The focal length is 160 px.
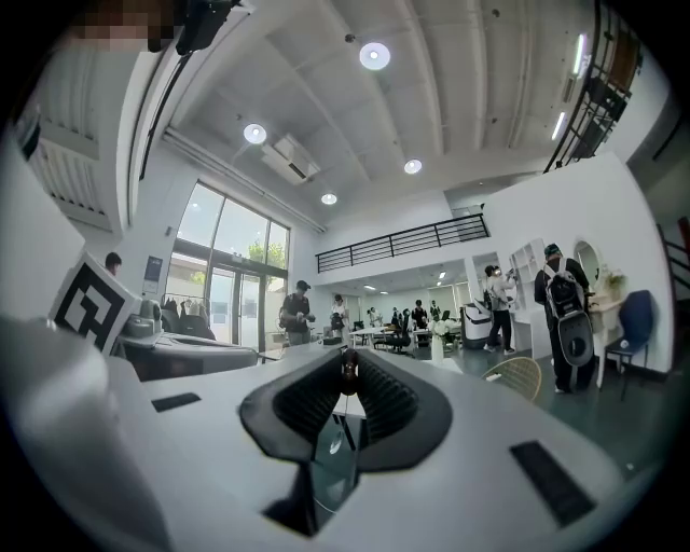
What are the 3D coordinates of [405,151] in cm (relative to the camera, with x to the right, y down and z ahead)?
(191.9, -414.8, 466.4)

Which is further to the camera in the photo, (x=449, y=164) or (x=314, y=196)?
(x=314, y=196)

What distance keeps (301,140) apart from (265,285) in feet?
14.932

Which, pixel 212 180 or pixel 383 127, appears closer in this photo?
pixel 212 180

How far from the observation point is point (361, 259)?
5761mm

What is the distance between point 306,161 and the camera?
401.1 cm

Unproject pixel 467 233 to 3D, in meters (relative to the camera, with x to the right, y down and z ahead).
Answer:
(3.573, -1.186, 4.258)

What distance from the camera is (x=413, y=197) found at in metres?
5.231

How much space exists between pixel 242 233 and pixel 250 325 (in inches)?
104.11

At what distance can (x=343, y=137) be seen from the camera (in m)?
3.929

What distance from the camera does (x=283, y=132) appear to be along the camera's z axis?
362.5cm

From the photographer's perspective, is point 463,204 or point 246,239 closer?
point 246,239

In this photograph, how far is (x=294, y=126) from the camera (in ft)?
11.642

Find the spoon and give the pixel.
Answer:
(348, 371)

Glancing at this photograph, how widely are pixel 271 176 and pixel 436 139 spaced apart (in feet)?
18.233

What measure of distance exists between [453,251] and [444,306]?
4297 mm

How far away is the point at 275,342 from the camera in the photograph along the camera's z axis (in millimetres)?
4171

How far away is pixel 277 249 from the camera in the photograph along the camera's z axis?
5.308 meters
